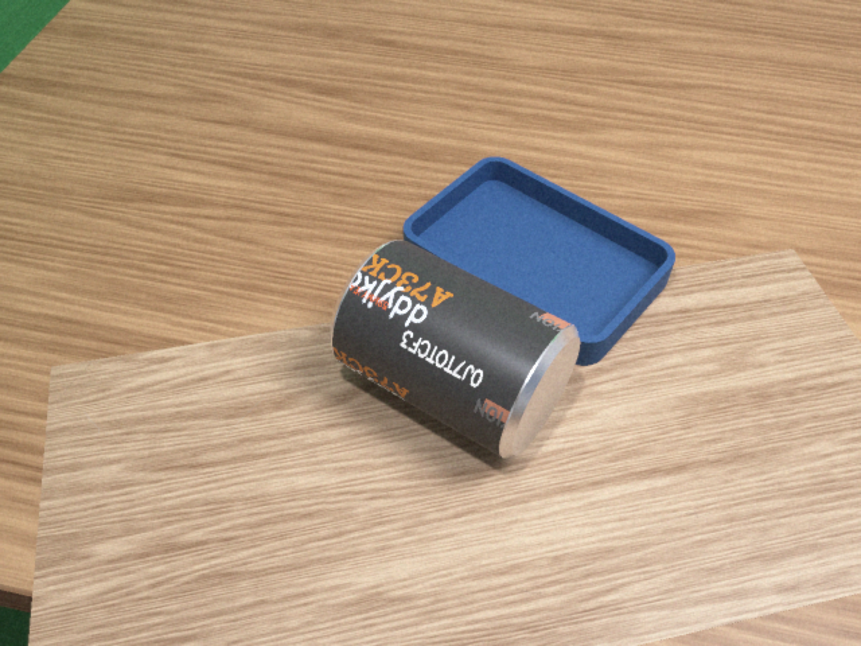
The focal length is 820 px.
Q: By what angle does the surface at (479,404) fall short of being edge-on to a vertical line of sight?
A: ~26°
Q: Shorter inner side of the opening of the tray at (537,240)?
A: ~0.09 m
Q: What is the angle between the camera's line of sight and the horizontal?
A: ~50°
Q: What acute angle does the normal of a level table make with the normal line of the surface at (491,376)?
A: ~41°
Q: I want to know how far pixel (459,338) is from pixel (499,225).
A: ~0.16 m
